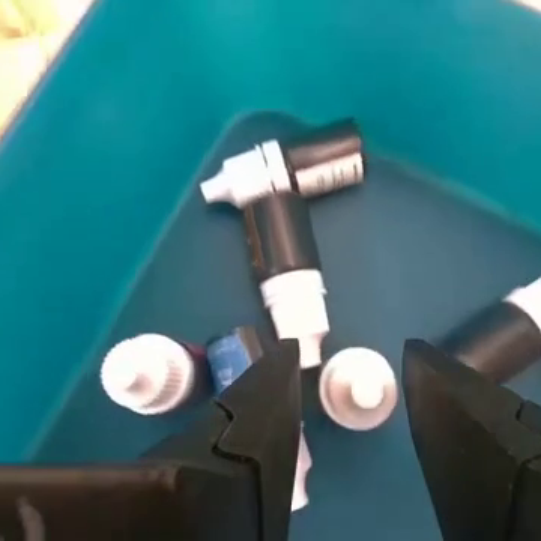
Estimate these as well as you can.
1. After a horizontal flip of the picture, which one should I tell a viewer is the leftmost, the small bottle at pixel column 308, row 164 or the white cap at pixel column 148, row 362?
the small bottle
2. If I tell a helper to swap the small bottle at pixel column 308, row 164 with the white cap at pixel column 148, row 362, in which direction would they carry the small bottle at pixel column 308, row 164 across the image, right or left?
left
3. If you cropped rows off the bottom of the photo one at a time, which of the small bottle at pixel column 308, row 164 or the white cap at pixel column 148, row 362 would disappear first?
the white cap
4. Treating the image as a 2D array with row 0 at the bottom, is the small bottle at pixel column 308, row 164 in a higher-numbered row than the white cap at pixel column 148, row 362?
yes
